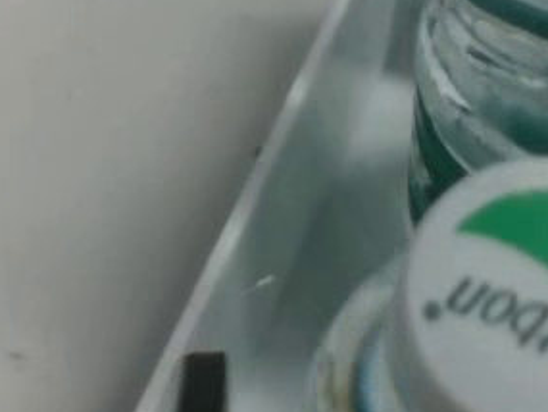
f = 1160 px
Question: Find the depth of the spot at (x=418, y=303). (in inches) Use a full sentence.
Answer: From where the picture was taken, the spot at (x=418, y=303) is about 4.7 inches away.

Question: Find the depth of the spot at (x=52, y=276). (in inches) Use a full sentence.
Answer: From where the picture was taken, the spot at (x=52, y=276) is about 12.7 inches away.

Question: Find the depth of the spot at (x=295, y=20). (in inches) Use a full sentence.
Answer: From where the picture was taken, the spot at (x=295, y=20) is about 13.6 inches away.

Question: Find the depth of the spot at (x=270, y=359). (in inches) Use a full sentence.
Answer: From where the picture was taken, the spot at (x=270, y=359) is about 12.1 inches away.

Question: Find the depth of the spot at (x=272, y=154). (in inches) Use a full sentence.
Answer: From where the picture was taken, the spot at (x=272, y=154) is about 10.0 inches away.

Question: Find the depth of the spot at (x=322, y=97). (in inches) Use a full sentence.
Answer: From where the picture was taken, the spot at (x=322, y=97) is about 10.9 inches away.

